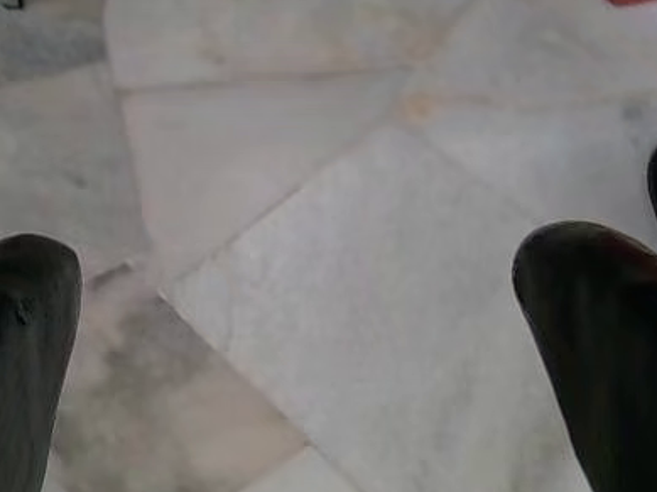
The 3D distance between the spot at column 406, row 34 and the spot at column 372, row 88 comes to 0.057 m.
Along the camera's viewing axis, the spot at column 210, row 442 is 0.749 m out.
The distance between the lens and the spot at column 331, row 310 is 0.683 m.
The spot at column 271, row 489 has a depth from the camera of 0.730 m.
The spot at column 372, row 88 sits 0.643 m from the camera.
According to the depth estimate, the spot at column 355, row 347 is 0.680 m from the camera.
